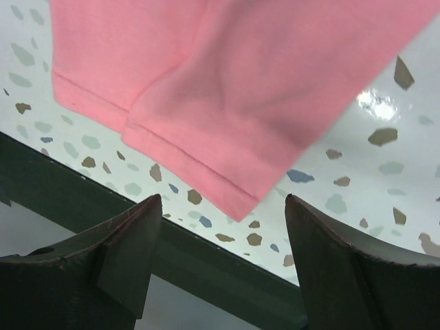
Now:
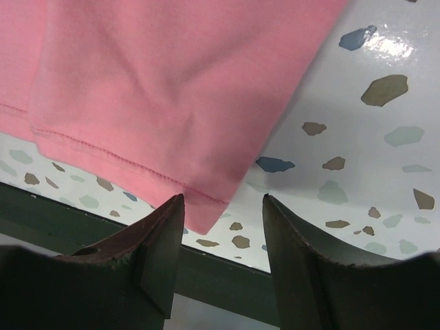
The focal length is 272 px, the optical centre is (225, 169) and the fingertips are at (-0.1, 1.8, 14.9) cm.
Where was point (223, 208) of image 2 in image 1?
[255, 204]
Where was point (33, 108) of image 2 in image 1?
[139, 109]
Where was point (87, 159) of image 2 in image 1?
[160, 152]
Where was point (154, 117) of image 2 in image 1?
[224, 130]
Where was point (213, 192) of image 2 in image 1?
[251, 190]
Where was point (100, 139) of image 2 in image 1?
[177, 138]
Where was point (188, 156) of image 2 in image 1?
[239, 160]
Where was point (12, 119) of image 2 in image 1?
[108, 113]
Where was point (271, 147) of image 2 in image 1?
[301, 163]
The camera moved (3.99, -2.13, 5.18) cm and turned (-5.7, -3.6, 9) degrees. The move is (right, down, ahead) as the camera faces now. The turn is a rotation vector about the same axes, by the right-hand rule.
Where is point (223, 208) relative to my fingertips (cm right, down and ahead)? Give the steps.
Match in image 1: (255, 204)
Lens distortion: small
Without the rotation = (255, 204) rotated by (5.7, 3.6, -9) degrees = (275, 171)
Shift in x = 275 - 223 = 52 px
Pixels from centre = 275 - 225 = 50 px
Depth = (focal length × move right - pixels from centre × move ahead) / shift = (272 × 3.99 - 50 × 5.18) / 52 = (1085.28 - 259) / 52 = 826.28 / 52 = 15.9 cm
Right of the camera = (x - centre x) × depth / focal length = (223 - 225) × 15.9 / 272 = -0.1 cm
Down from the camera = (y - centre y) × depth / focal length = (208 - 169) × 15.9 / 272 = 2.3 cm
From the fingertips = (right, down, depth) - fingertips = (-0.1, 2.3, 15.9) - (-0.1, 1.8, 14.9) = (0.0, 0.5, 1.0) cm
Between the fingers? maybe
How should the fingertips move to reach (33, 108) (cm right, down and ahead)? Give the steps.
Match in image 1: (139, 109)
Lens distortion: small
Without the rotation = (139, 109) rotated by (5.7, 3.6, -9) degrees = (145, 95)
Shift in x = 145 - 33 = 112 px
Pixels from centre = 145 - 225 = -80 px
Depth = (focal length × move right - pixels from centre × move ahead) / shift = (272 × 3.99 - (-80) × 5.18) / 112 = (1085.28 - (-414.4)) / 112 = 1499.68 / 112 = 13.4 cm
Right of the camera = (x - centre x) × depth / focal length = (33 - 225) × 13.4 / 272 = -9.5 cm
Down from the camera = (y - centre y) × depth / focal length = (108 - 169) × 13.4 / 272 = -3.0 cm
From the fingertips = (right, down, depth) - fingertips = (-9.5, -3.0, 13.4) - (-0.1, 1.8, 14.9) = (-9.4, -4.8, -1.5) cm
Between the fingers? no
